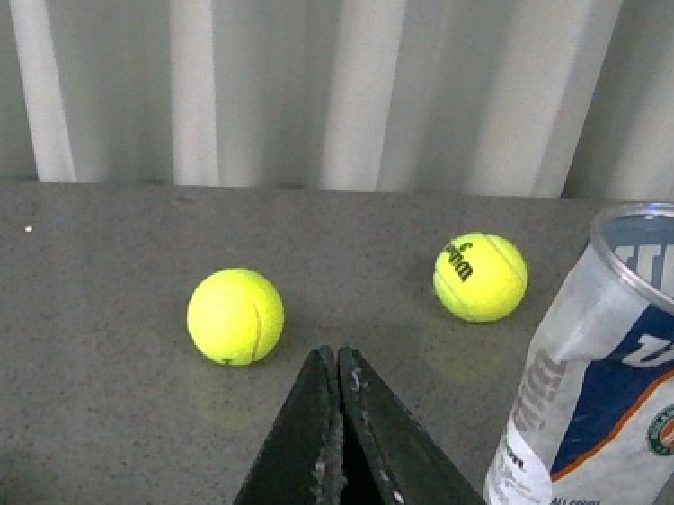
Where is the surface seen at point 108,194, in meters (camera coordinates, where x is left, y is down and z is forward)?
(0.223, -0.056, 0.680)

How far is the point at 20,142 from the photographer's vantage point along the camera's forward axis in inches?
26.49

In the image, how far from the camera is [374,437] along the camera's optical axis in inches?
3.15

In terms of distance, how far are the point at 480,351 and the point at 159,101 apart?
360mm

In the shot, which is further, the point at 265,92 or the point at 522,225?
the point at 522,225

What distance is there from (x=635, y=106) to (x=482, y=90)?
0.15m

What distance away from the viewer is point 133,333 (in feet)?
1.72

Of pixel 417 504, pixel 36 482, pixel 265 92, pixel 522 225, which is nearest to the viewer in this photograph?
pixel 417 504

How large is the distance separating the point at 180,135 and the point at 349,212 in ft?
0.58

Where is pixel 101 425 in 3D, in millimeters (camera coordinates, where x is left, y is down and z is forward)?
(152, 111, 452)

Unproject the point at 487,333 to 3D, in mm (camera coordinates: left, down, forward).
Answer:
(-115, 62, 572)

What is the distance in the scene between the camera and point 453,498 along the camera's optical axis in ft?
0.24

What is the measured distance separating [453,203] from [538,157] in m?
0.09

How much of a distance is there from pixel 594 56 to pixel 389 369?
1.143ft

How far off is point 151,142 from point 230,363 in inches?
11.20

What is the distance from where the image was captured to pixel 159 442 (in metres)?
0.45

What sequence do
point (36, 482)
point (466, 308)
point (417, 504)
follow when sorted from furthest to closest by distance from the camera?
point (466, 308) → point (36, 482) → point (417, 504)

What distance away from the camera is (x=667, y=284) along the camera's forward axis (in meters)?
0.34

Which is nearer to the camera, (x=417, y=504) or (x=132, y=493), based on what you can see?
(x=417, y=504)

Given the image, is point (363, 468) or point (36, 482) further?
point (36, 482)

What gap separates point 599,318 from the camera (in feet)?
0.98

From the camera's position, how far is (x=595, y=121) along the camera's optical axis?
73.3 centimetres

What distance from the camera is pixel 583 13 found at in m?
0.62
